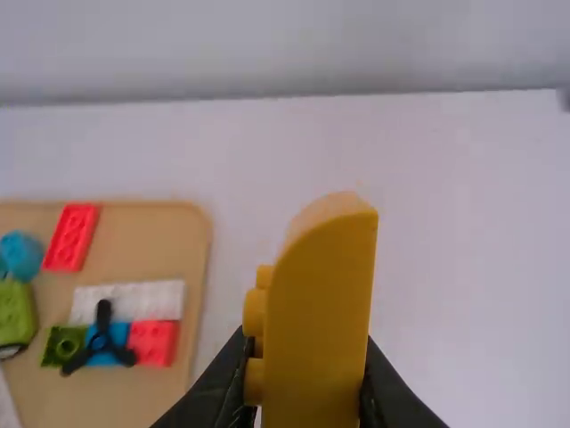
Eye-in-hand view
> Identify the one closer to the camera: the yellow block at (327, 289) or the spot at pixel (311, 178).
the yellow block at (327, 289)
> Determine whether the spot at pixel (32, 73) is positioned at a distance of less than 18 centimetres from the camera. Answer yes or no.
no
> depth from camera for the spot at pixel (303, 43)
33.9 centimetres
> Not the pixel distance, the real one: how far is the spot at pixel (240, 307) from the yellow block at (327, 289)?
23.2 centimetres
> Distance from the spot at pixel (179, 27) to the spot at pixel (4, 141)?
23.6 centimetres
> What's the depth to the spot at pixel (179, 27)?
33.5 centimetres
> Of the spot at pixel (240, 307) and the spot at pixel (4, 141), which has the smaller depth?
the spot at pixel (240, 307)
